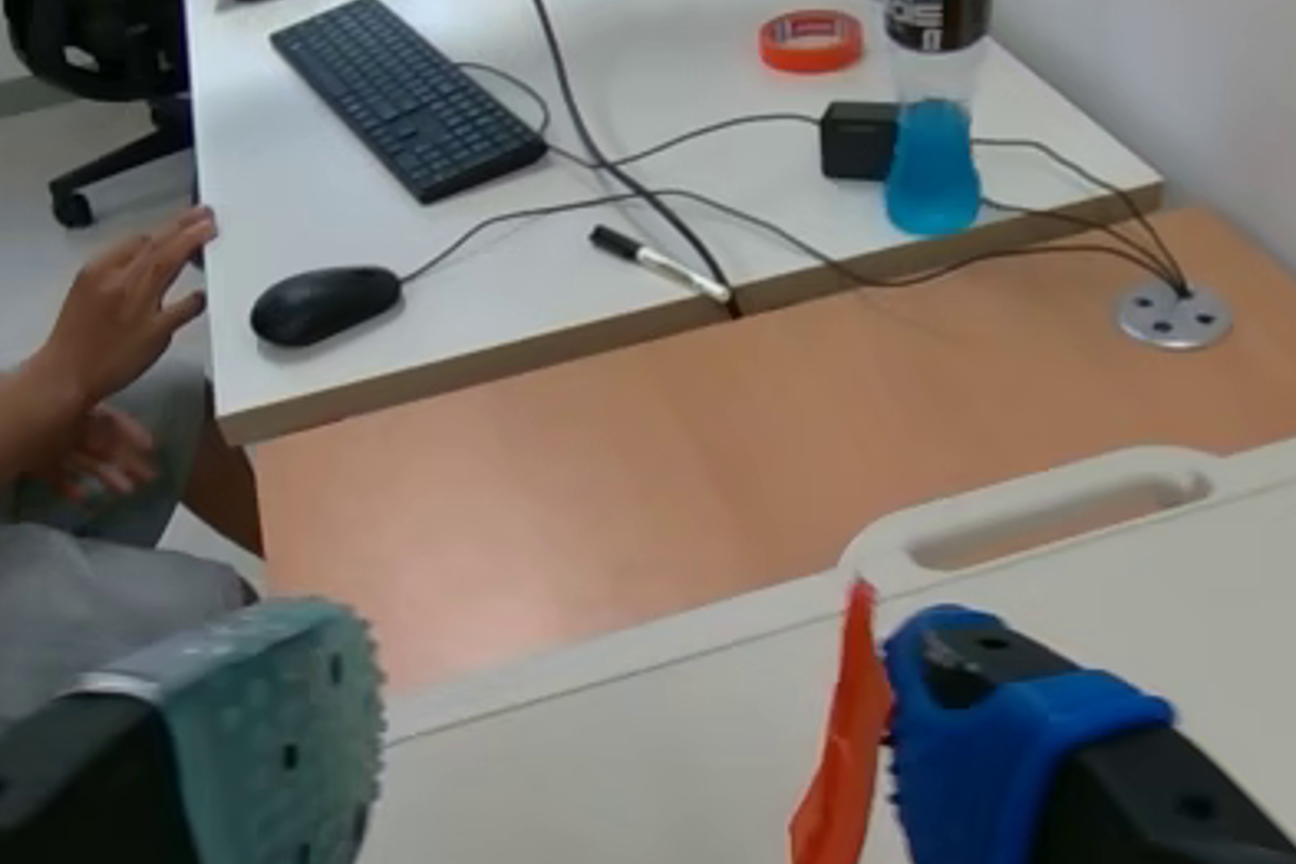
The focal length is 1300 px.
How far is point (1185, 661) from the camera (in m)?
0.37
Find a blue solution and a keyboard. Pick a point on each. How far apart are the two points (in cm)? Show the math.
Blue solution: at (934, 186), depth ~ 90.7 cm
Keyboard: at (407, 100), depth ~ 110.1 cm
Gap in the image plane ~ 44.7 cm
Depth gap = 110.1 - 90.7 = 19.4 cm
Distance = sqrt(gap in the image plane**2 + depth gap**2) = sqrt(44.7**2 + 19.4**2) = 48.7 cm
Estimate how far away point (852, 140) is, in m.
0.96
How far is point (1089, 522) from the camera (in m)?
0.43
